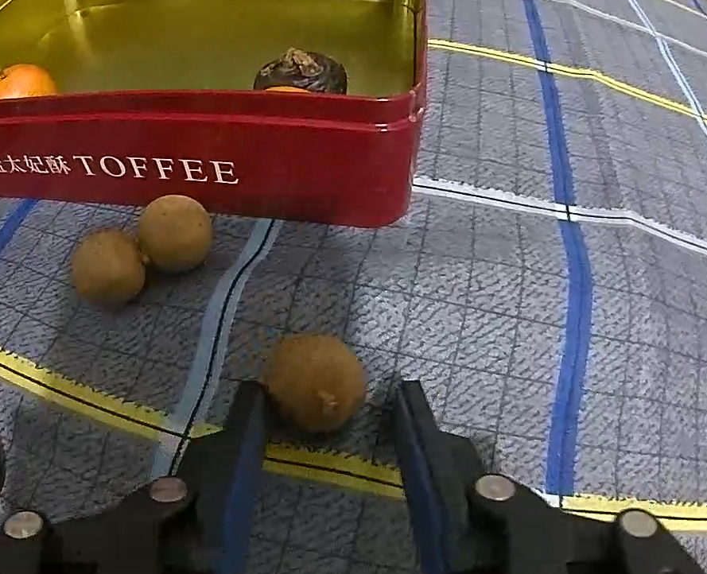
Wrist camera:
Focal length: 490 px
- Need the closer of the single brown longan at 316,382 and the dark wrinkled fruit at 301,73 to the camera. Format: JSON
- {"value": "single brown longan"}
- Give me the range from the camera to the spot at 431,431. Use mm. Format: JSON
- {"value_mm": 98}
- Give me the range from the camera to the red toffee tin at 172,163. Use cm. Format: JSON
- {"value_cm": 14.7}
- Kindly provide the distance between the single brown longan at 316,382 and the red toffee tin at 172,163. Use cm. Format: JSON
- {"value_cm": 8.6}
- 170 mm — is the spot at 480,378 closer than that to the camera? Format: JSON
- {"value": true}
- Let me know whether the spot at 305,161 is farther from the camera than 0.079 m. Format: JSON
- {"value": true}
